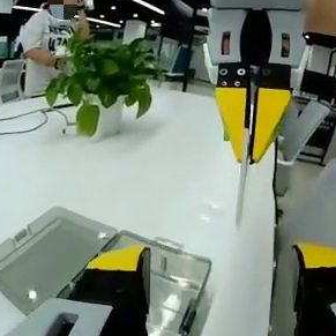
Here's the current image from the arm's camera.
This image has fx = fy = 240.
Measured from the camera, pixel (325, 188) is 30.4 centimetres away.
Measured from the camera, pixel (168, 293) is 23.3 centimetres away.
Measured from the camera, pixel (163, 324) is 19.4 centimetres away.
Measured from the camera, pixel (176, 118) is 102.7 centimetres away.
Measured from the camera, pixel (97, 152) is 60.4 centimetres away.
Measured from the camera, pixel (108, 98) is 64.7 centimetres away.
